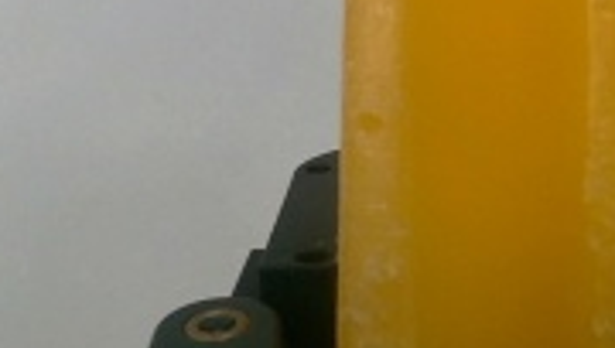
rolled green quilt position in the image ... not in frame
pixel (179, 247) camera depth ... 0.193 meters
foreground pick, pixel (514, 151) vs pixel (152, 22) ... pixel (514, 151)
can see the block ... yes
